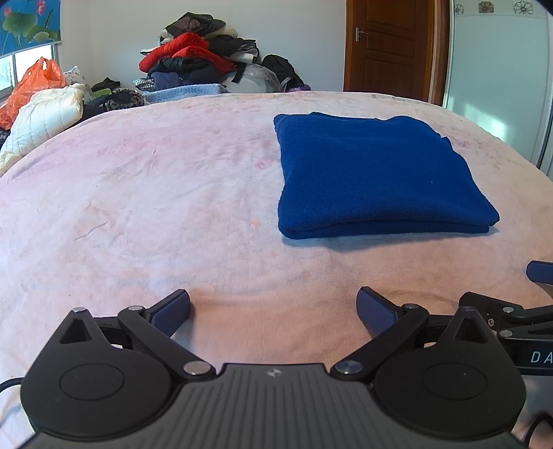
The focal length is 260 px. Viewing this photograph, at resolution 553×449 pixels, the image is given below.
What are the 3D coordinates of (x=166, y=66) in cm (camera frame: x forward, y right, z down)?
(142.9, -73.8, -112.4)

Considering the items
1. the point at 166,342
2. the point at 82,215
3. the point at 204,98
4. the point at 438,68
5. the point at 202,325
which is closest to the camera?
the point at 166,342

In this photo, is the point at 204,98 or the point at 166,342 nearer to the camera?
the point at 166,342

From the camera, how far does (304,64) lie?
1.969m

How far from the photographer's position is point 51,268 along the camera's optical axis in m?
0.161

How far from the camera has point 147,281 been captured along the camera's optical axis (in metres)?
0.159

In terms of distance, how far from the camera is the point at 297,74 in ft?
6.638

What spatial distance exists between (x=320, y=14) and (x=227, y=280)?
2459 mm

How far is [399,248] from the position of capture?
0.580 feet

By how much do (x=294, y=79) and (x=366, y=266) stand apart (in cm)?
211.8

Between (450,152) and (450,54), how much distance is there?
1.304 meters

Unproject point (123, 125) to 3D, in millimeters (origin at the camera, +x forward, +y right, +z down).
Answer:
(484, -337, -234)

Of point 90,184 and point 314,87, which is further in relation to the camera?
point 314,87

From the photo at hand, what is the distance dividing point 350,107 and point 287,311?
1.740ft

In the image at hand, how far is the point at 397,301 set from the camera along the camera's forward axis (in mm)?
142

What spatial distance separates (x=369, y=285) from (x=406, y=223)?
0.067 m

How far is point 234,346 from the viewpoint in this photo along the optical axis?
0.125 metres

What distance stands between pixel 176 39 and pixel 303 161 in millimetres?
1836

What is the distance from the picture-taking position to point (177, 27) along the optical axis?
4.679ft

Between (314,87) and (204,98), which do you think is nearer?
(204,98)

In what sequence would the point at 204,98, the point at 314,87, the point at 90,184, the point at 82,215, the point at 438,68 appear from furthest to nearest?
the point at 314,87 → the point at 438,68 → the point at 204,98 → the point at 90,184 → the point at 82,215

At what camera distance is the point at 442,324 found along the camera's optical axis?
0.261 ft

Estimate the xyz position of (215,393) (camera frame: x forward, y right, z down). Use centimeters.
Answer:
(4.8, -1.3, 3.7)
